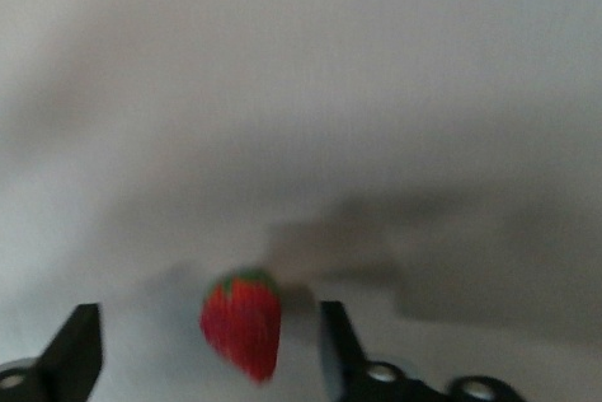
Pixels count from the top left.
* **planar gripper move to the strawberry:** Right by 10 millimetres and down by 10 millimetres
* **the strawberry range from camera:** 181 millimetres
